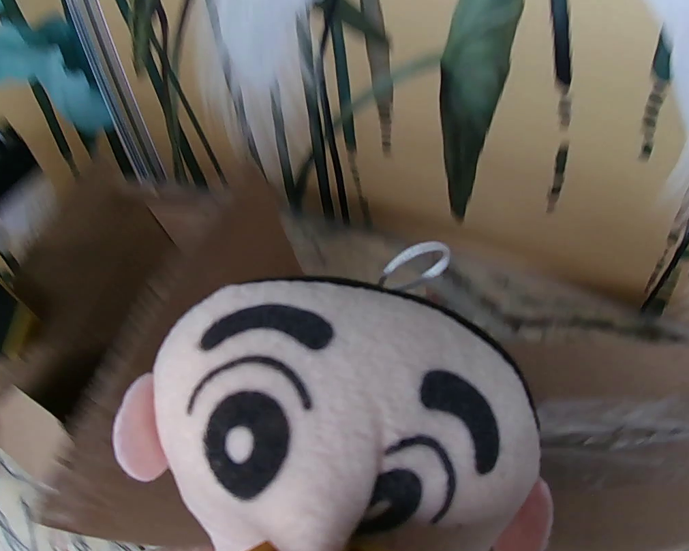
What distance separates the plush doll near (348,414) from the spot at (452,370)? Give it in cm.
2.3 cm

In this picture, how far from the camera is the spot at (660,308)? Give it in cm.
44.8 cm

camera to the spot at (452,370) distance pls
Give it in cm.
8.9 cm

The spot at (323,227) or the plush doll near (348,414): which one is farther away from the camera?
The spot at (323,227)

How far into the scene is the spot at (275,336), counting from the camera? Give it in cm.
9.0 cm

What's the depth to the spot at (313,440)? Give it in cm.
7.8 cm

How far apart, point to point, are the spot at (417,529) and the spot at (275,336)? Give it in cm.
4.9 cm

